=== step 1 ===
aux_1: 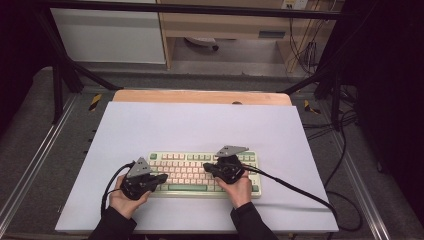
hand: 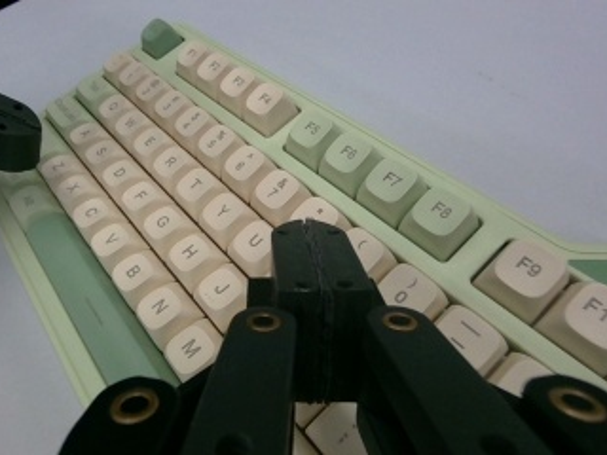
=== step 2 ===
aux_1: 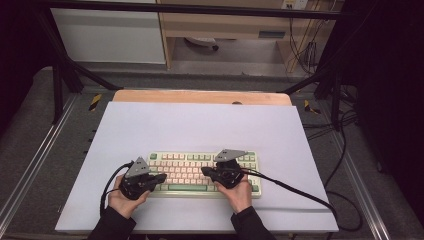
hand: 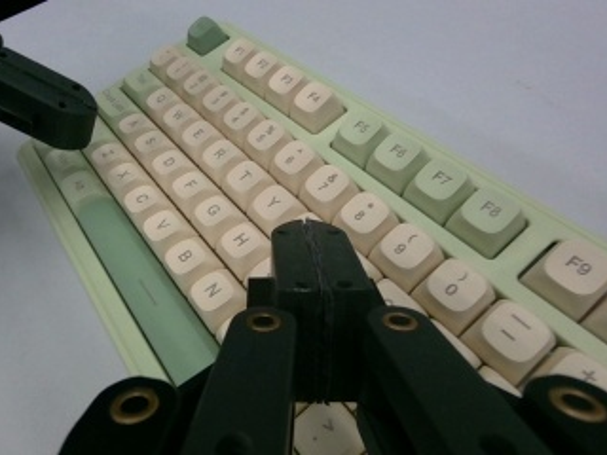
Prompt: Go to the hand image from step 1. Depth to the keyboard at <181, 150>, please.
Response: 169 millimeters.

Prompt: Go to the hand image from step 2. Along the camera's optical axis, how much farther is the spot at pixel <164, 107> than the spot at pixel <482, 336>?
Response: 82 millimeters.

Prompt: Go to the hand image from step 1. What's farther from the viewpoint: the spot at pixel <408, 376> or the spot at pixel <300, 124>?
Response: The spot at pixel <300, 124>.

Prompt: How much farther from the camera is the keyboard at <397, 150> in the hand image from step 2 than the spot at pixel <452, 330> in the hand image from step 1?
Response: 43 millimeters.

